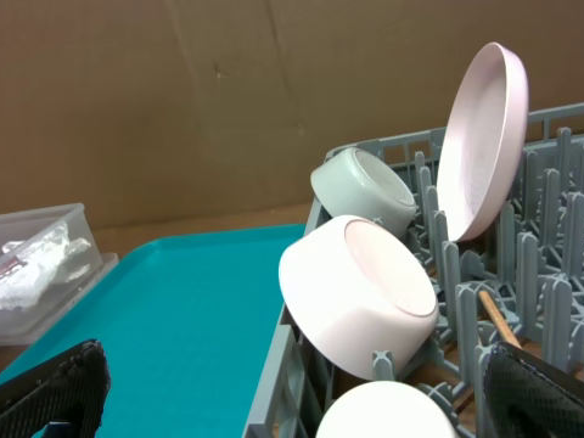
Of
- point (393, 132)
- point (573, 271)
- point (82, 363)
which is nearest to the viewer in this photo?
point (82, 363)

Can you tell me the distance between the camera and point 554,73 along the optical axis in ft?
1.641

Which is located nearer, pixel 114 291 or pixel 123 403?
pixel 123 403

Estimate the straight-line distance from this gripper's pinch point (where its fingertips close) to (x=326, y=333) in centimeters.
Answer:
14.7

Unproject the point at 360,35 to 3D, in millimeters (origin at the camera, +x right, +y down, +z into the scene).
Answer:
(93, -247, 529)

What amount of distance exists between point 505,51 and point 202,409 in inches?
14.98

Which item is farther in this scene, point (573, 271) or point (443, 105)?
point (443, 105)

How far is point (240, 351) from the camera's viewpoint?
1.229 ft

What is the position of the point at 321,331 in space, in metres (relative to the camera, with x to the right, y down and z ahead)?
(0.018, 0.068, 0.237)

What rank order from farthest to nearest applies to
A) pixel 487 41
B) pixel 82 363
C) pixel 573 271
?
1. pixel 487 41
2. pixel 573 271
3. pixel 82 363

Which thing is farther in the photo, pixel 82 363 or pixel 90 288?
pixel 90 288

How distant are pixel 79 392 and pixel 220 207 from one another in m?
0.633

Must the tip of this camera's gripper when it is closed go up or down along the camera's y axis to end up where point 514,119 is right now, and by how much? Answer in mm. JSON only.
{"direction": "up", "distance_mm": 107}

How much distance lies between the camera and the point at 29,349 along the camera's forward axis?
43.8cm

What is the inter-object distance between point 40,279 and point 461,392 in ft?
1.737

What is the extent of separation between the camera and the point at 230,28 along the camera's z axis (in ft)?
1.834

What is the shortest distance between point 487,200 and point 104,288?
48.4 cm

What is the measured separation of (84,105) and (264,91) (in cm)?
32.2

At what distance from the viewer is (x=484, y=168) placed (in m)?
0.371

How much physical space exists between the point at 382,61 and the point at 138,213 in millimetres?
515

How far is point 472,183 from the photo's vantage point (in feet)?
1.304

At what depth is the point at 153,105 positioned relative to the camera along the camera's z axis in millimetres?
641

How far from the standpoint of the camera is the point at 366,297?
9.15 inches

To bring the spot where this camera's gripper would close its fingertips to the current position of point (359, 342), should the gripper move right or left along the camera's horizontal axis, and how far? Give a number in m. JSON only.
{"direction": "right", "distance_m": 0.040}

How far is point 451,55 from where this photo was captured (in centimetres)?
51.6

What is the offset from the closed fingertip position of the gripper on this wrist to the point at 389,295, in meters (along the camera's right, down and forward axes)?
(0.059, 0.012, 0.146)

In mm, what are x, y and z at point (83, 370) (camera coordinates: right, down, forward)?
(-45, 33, 86)
